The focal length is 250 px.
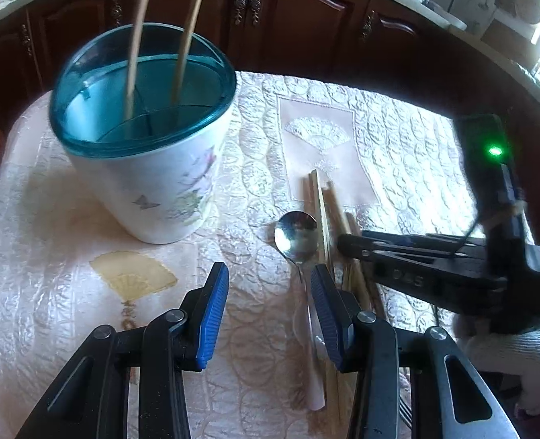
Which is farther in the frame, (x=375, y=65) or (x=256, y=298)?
(x=375, y=65)

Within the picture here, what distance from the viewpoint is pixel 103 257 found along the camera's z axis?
0.17m

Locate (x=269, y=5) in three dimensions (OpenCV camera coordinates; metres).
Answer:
(0.001, -0.651, 0.549)

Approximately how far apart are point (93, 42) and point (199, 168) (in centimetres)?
12.7

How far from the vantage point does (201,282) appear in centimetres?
17.6

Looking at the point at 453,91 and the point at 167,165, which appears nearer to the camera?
the point at 167,165

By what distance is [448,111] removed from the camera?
0.73 metres

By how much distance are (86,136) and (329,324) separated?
179 mm

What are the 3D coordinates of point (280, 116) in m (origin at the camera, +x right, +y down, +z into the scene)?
(0.012, -0.118, 0.266)

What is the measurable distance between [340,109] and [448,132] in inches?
8.67

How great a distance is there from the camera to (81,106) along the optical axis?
0.12 m

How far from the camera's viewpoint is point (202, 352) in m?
0.07

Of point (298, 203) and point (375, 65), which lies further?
point (375, 65)

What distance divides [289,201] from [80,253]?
0.637ft

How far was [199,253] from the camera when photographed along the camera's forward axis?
0.19 m

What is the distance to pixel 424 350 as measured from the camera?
6.2 centimetres

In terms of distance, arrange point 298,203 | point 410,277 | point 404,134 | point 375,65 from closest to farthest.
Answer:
point 410,277 → point 298,203 → point 404,134 → point 375,65

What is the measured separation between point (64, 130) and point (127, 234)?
0.11m

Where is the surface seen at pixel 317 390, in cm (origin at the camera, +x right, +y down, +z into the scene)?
(3.2, 11.8, 13.9)

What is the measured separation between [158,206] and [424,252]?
160 millimetres

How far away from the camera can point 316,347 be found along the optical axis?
159 millimetres

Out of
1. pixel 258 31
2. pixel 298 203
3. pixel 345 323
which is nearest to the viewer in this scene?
pixel 345 323

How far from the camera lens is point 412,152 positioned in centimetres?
30.0
